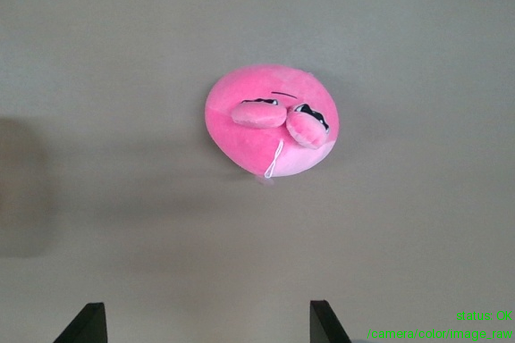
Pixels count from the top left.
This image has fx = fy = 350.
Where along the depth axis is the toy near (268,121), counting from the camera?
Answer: ~15.1in.
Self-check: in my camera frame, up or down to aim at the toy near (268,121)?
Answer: Up.
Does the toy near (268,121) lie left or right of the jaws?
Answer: Right.
